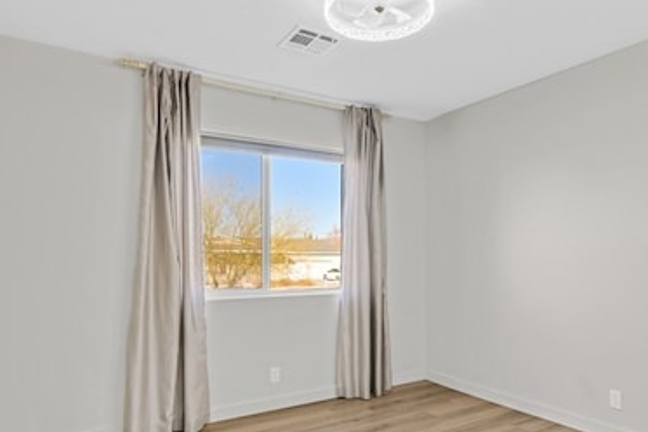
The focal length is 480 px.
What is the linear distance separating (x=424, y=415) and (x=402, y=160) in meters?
2.35

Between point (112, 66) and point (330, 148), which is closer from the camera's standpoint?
point (112, 66)

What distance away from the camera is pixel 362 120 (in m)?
4.36

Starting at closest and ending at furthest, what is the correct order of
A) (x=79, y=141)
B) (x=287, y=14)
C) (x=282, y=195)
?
(x=287, y=14) → (x=79, y=141) → (x=282, y=195)

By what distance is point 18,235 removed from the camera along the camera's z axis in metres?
3.17

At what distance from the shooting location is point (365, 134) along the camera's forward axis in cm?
436

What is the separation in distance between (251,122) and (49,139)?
134cm

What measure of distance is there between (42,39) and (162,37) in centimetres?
73

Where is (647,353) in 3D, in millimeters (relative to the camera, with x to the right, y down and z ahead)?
(2032, 860, 2781)

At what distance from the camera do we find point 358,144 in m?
4.34

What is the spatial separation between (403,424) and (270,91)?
2.74 meters

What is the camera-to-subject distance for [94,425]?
10.6 feet

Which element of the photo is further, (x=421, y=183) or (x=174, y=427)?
(x=421, y=183)

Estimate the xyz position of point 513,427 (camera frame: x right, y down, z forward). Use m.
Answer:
(1.37, 1.52, 3.23)

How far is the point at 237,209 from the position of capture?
13.0ft

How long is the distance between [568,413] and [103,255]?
11.2 feet

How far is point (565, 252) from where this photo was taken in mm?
3380

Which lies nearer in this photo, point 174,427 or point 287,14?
point 287,14

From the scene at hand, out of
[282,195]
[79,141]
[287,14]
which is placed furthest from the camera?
[282,195]

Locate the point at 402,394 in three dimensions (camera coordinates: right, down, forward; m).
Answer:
(0.71, 1.61, 4.16)

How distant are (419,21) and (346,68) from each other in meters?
1.09

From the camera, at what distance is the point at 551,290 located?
345 centimetres

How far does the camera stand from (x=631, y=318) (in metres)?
2.89
